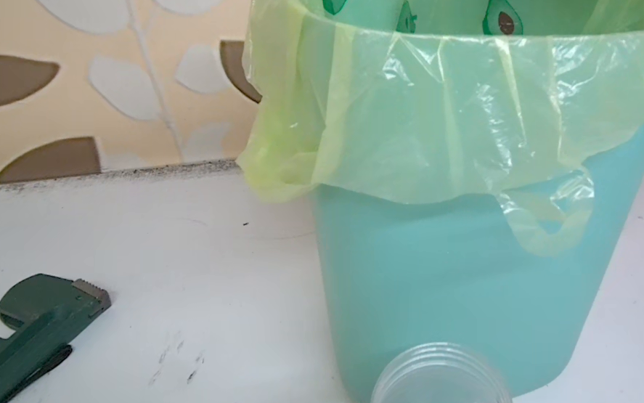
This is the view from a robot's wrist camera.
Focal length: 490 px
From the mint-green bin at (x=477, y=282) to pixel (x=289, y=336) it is 20 centimetres.
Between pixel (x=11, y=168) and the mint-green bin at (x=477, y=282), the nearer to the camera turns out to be the mint-green bin at (x=477, y=282).
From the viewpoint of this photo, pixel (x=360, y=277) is 25 centimetres away.
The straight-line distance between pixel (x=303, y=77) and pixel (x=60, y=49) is 44 centimetres.
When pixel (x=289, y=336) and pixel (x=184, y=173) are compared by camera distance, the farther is pixel (x=184, y=173).
